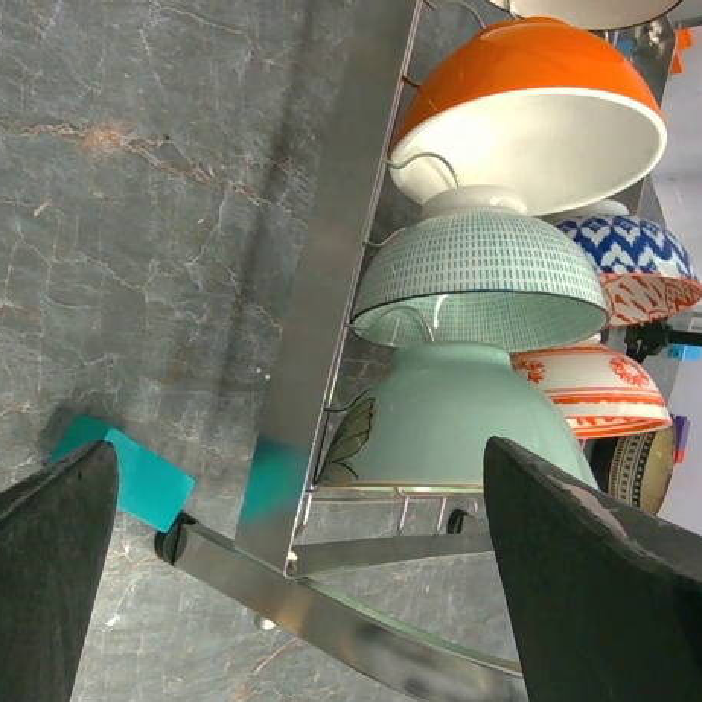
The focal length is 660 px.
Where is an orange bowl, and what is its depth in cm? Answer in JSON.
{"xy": [535, 114], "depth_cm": 29.9}
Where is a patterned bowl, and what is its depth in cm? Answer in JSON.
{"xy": [638, 255], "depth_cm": 33.1}
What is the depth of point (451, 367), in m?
0.27
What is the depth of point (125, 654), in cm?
29.4
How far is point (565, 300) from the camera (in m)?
0.27
